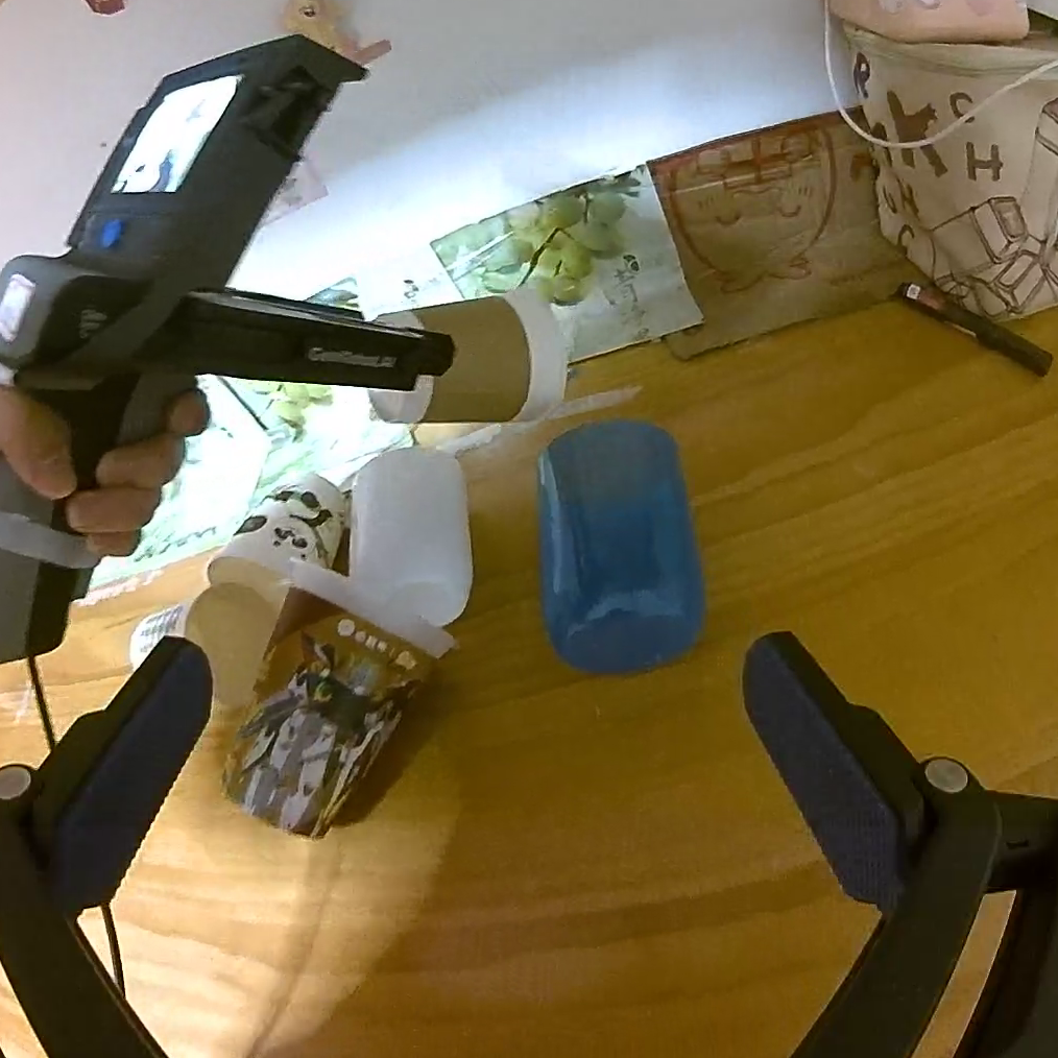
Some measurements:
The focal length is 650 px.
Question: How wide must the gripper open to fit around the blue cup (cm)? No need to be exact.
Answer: around 6 cm

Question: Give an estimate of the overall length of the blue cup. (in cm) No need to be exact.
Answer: around 11 cm

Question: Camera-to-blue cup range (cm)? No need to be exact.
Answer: around 24 cm

